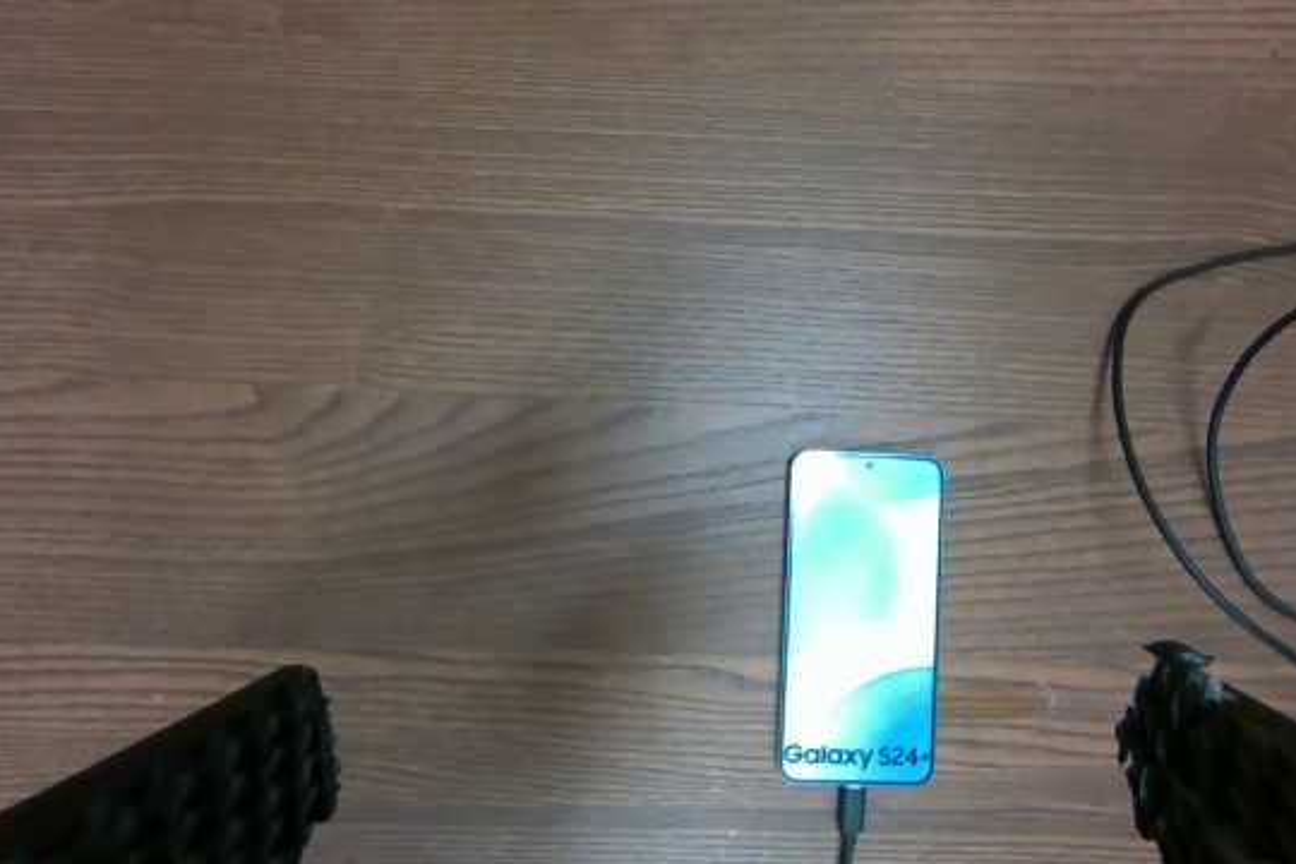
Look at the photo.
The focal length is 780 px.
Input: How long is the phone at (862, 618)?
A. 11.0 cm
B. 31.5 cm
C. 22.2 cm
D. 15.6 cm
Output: D.
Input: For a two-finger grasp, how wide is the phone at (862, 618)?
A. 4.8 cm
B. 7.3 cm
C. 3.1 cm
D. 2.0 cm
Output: B.
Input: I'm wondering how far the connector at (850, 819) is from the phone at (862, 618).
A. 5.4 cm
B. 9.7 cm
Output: B.
